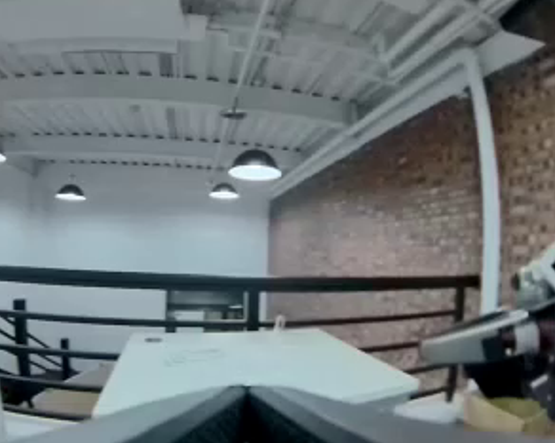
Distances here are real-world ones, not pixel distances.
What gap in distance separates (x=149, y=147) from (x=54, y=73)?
1603mm

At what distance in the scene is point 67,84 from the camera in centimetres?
238.0

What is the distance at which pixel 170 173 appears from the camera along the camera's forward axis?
410.5cm

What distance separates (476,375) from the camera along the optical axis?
218 millimetres

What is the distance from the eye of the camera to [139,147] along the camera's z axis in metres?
3.682

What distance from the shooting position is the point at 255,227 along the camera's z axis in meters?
4.417

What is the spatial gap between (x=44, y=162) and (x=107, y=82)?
215.8cm

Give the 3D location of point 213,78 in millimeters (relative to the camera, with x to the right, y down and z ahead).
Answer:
(-640, -1540, 2856)

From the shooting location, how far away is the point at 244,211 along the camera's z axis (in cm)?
439.2

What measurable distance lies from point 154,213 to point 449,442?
14.178 ft

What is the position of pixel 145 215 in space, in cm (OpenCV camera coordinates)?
(-193.5, -10.6, 391.1)

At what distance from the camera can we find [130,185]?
389.8cm

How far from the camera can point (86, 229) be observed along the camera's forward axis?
361.8 cm

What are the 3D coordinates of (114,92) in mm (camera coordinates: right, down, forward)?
(-1626, -1382, 2536)

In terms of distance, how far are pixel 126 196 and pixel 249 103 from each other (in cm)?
234.9

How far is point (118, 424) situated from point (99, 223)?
4442mm

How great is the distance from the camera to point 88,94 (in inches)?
96.32
